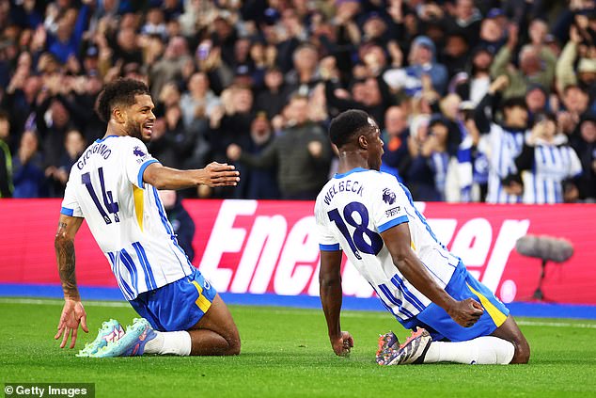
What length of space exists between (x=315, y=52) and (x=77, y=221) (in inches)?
753

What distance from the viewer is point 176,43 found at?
41.4m

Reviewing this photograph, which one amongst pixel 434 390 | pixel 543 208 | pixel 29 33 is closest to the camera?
pixel 434 390

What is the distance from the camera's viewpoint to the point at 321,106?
35.9m

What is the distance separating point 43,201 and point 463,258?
26.2 ft

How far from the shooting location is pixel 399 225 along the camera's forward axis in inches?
635

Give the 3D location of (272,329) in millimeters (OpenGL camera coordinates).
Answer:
(-270, -1363, -24094)

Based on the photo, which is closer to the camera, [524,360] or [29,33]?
[524,360]

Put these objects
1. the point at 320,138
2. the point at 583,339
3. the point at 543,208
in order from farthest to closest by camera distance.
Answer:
the point at 320,138 → the point at 543,208 → the point at 583,339

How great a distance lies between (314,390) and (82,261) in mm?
19902

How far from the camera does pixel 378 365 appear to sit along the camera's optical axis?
16531 millimetres

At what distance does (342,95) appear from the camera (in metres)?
35.5

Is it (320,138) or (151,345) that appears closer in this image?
(151,345)

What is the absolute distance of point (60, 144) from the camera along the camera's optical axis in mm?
40844

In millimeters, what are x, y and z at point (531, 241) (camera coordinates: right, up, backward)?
(2872, -520, -28406)

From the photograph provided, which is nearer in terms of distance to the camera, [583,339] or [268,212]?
[583,339]

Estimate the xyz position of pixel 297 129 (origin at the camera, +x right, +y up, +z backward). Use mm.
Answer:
(-7, 1035, -34375)

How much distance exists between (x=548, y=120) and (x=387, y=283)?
15.0 metres

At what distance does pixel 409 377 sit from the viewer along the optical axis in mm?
15000

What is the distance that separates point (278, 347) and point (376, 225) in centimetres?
422

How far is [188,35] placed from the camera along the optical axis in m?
43.2

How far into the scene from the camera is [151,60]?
42187mm

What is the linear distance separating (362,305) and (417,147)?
14.4ft
